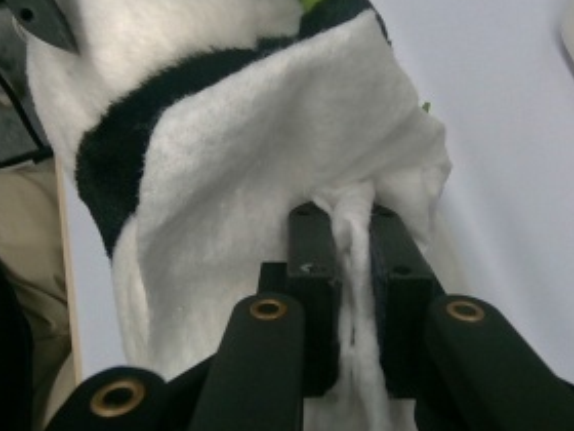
- lens-to-spot at column 314, row 366 distance: 78 millimetres
- the spot at column 208, row 308 observed depth: 103 millimetres
- the spot at column 523, row 388 or the spot at column 392, row 317 farther away: the spot at column 392, row 317
